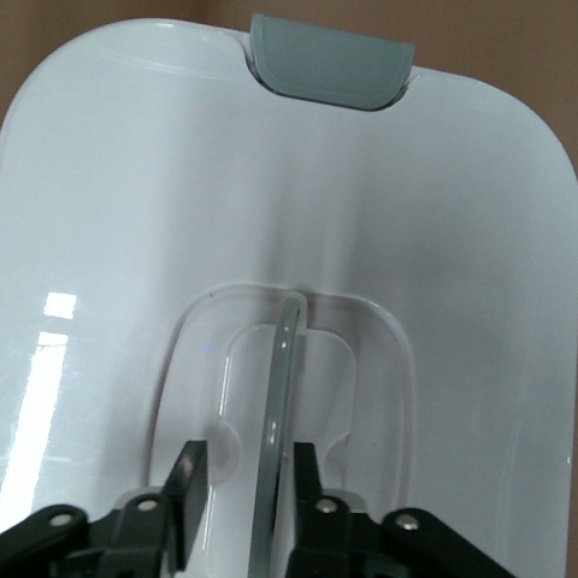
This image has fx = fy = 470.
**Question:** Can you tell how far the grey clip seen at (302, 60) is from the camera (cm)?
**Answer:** 22.6 centimeters.

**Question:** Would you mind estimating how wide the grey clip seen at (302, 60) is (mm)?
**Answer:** 35 millimeters.

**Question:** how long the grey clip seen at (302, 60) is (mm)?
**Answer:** 77 millimeters.

